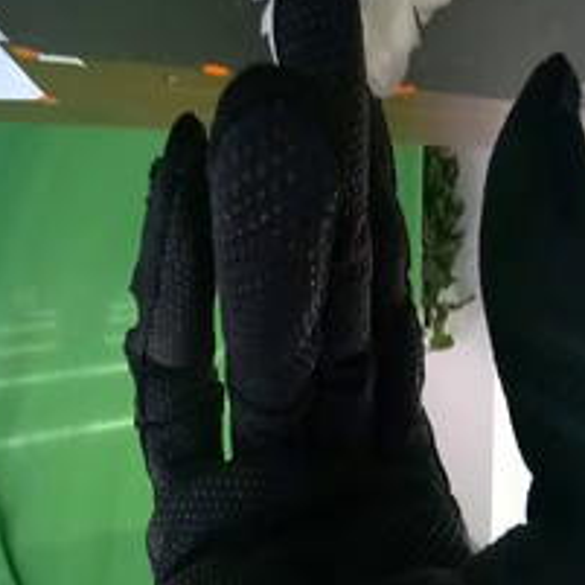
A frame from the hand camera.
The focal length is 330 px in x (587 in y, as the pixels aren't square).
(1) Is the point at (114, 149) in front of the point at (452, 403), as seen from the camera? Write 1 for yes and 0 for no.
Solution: 1
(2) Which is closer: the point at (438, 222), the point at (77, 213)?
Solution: The point at (77, 213)
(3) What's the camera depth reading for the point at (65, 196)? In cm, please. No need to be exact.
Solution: 106 cm
